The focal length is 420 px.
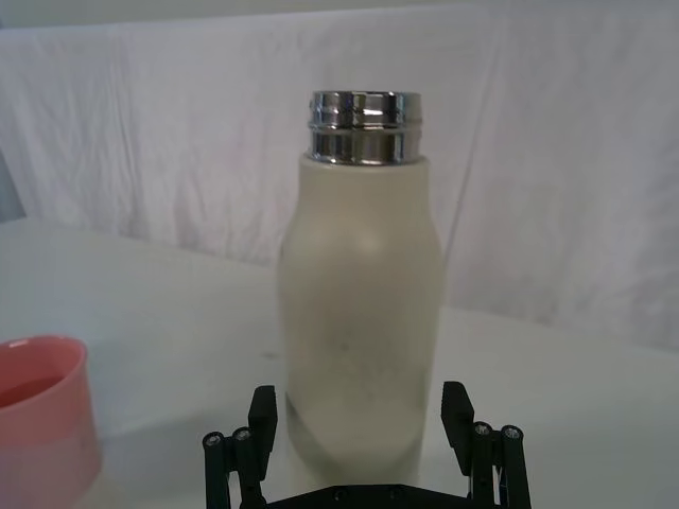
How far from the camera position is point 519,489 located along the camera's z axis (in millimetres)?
127

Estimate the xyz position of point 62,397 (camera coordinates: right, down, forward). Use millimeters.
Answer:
(-145, 70, 213)

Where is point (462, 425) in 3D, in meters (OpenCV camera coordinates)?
(0.043, 0.060, 0.151)

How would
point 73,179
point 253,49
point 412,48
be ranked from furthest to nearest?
1. point 73,179
2. point 253,49
3. point 412,48

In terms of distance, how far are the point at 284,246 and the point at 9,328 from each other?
15.94 inches

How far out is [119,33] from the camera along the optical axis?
0.62 m

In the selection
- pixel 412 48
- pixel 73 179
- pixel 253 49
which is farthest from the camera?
pixel 73 179

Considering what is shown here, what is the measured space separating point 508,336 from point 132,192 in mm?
635

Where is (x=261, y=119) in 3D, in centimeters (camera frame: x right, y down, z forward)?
(-11.0, -19.1, 56.1)

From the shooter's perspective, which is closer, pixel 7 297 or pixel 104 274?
pixel 7 297

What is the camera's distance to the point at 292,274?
160mm

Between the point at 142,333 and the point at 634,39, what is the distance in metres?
0.54

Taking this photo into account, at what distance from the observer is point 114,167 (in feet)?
2.33

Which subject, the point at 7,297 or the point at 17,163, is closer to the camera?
the point at 7,297

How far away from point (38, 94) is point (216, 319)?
1.984 ft

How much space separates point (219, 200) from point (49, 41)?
0.39m

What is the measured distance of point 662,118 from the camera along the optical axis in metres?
0.38

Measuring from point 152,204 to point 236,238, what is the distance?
0.18 metres

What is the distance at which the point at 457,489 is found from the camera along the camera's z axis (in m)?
0.26

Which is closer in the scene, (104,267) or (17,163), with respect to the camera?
(104,267)

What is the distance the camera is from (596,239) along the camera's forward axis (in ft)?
1.43

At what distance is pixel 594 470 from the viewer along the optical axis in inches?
10.64

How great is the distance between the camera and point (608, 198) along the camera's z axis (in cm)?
41.9
